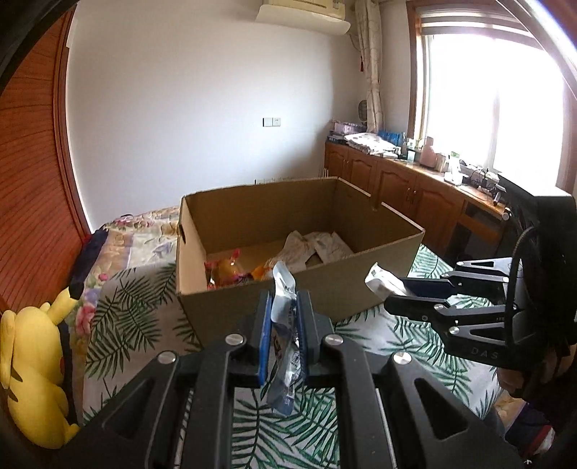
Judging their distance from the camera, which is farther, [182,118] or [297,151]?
[297,151]

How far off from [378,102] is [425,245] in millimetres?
1351

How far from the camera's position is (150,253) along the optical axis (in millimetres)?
791

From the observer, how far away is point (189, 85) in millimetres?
1371

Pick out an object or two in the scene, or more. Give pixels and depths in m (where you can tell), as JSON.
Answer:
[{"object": "open box", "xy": [308, 285]}, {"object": "silver foil pouch", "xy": [283, 325], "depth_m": 0.110}, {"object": "yellow plush toy", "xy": [32, 375]}]

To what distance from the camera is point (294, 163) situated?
2143 millimetres

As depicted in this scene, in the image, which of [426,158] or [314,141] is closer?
[426,158]

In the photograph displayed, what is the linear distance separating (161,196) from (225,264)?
1.844 m

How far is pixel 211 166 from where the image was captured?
1837mm

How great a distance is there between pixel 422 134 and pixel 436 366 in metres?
1.970

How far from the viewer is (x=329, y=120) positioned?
2011 millimetres

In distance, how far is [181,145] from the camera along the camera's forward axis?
5.325 ft

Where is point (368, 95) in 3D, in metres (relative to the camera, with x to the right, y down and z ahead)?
(0.756, -1.338, 1.645)

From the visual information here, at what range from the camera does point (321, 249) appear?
40.6cm

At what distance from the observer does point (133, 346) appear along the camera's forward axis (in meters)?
0.223

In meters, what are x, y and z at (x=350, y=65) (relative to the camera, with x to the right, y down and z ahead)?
(0.661, -1.822, 1.718)

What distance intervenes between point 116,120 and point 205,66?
34.48 inches

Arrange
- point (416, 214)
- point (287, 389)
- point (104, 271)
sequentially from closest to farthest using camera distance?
point (287, 389)
point (104, 271)
point (416, 214)
